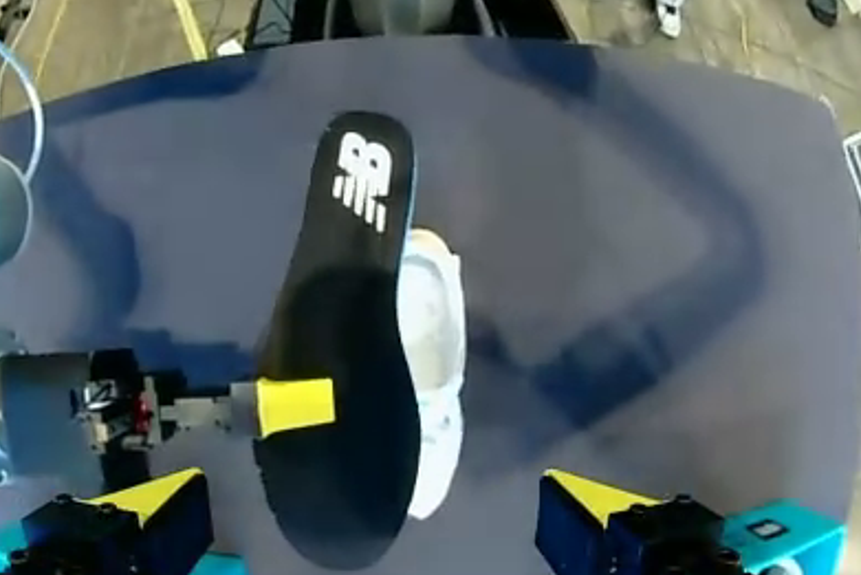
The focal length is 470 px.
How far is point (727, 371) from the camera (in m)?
0.470
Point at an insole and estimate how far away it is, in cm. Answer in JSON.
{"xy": [349, 357], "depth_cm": 23.3}
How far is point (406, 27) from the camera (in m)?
0.909
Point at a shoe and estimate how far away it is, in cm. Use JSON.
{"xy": [443, 340], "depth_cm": 41.4}
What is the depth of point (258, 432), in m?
0.207
